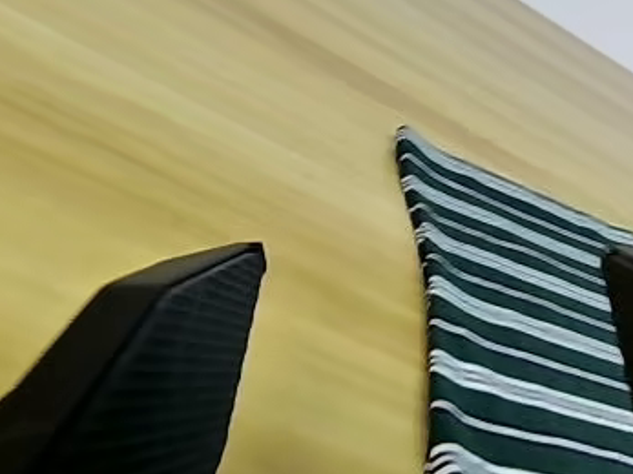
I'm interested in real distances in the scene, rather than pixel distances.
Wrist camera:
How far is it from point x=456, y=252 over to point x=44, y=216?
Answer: roughly 6.1 inches
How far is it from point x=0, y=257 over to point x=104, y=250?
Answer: roughly 1.0 inches
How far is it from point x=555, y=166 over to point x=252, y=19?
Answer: roughly 9.0 inches
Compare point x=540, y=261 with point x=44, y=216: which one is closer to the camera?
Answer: point x=44, y=216
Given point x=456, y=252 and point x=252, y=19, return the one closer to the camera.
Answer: point x=456, y=252
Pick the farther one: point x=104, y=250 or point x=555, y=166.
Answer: point x=555, y=166
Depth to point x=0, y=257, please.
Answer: roughly 6.7 inches
